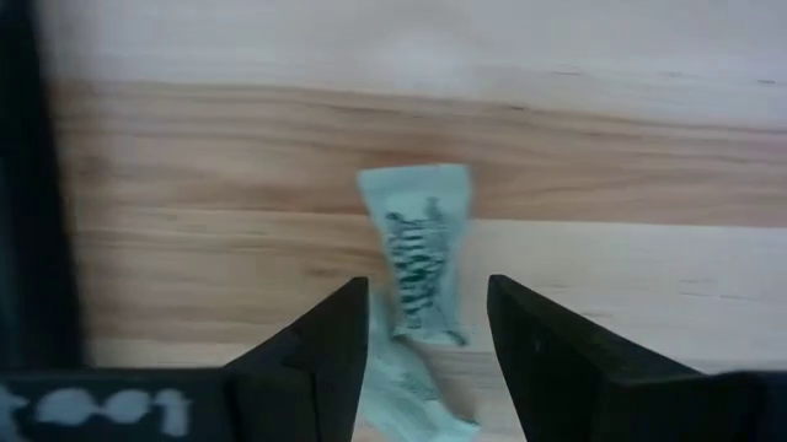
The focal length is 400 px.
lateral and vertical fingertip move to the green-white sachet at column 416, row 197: left by 0.5 cm; up by 2.6 cm
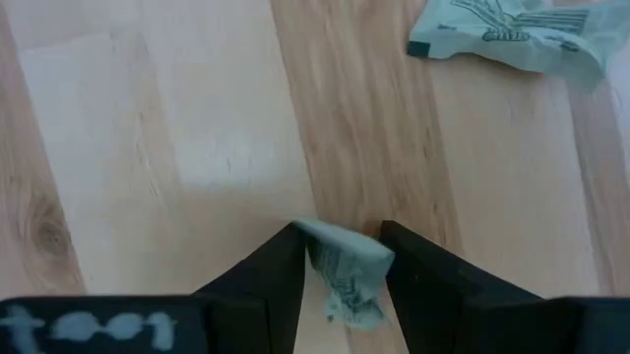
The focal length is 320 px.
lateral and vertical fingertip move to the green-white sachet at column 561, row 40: right by 6.4 cm; up by 6.3 cm
